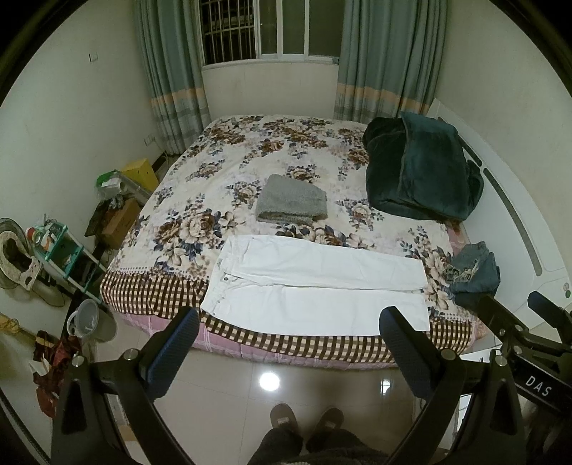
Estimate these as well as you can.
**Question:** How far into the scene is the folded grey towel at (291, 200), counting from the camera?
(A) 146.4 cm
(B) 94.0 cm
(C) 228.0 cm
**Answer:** B

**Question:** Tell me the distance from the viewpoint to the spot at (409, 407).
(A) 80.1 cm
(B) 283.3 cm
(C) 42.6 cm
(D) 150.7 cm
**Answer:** A

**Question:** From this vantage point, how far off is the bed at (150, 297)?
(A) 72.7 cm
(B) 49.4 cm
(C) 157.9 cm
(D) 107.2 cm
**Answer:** A

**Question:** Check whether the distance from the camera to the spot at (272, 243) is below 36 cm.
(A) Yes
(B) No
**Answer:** B

